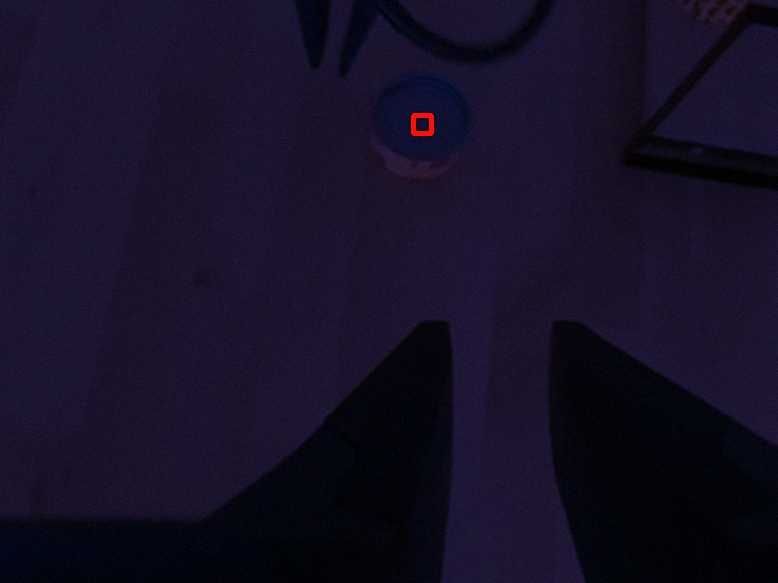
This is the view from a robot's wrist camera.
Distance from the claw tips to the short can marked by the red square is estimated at 40.1 centimetres.
